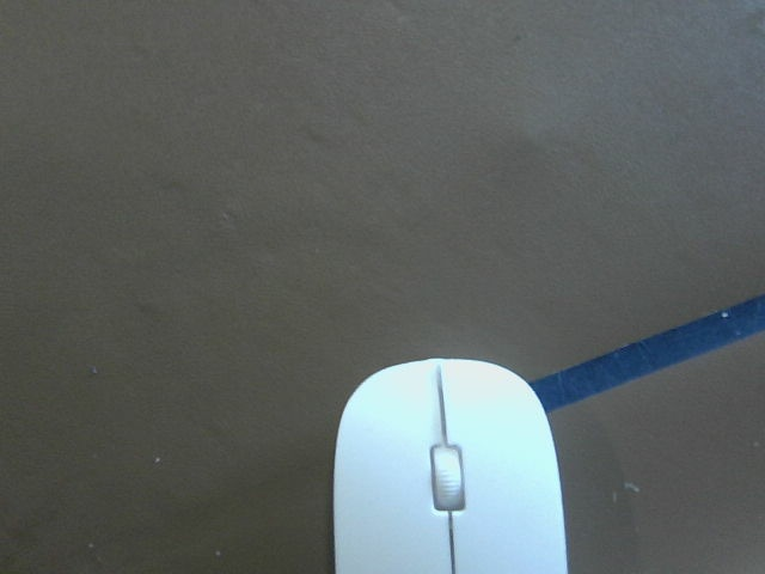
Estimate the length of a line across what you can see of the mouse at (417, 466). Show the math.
True span ≈ 5.5 cm
Edge pixels: (335, 466), (557, 466)
Span in the image = 557 - 335 = 222 px
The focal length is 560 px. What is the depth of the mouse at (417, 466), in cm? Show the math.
Depth = focal length × true span / span in the image = 560 × 5.5 / 222 = 13.9 cm
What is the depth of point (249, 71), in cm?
15.5
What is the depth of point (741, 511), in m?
0.16
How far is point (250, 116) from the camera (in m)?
0.15
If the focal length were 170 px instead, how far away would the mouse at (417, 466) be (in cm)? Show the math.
Depth = focal length × true span / span in the image = 170 × 5.5 / 222 = 4.2 cm
